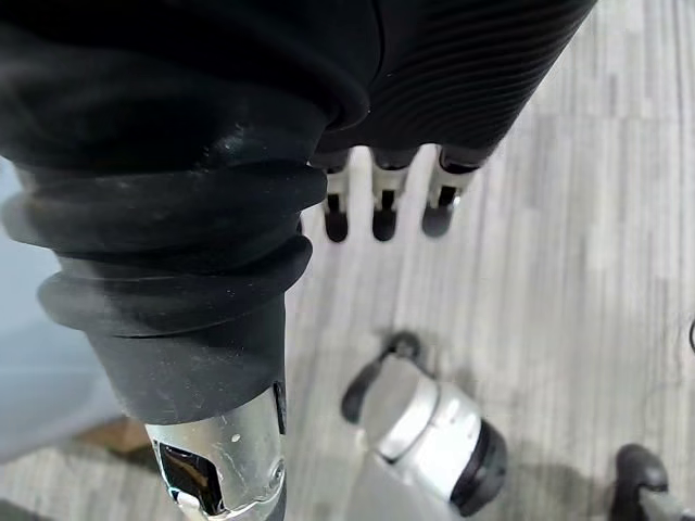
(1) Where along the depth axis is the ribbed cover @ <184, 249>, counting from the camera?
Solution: It's roughly 2.2 inches from the lens.
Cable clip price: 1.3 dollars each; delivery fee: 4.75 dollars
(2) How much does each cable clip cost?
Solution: Each cable clip costs 1.3 dollars.
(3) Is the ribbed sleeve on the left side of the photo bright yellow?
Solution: No, the ribbed sleeve on the left is black.
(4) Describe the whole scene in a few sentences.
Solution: A close view of a robotic hand fills the top and left, with a ribbed black sleeve leading to a shiny metallic section and three dark-tipped fingers showing beyond the palm. Below it is a light grey, streaked floor. A blurry white and black piece of equipment stands near the bottom, with another dark object at the lower right and a pale surface at the left.
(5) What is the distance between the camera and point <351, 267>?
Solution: 24.3 inches.
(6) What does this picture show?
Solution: It shows a black and silver robotic hand seen up close above a grey streaked floor, with blurry white and black equipment below.
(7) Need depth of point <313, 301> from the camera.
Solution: Its depth is about 24.4 inches.
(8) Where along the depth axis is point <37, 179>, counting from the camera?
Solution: Depth: 2.0 inches.
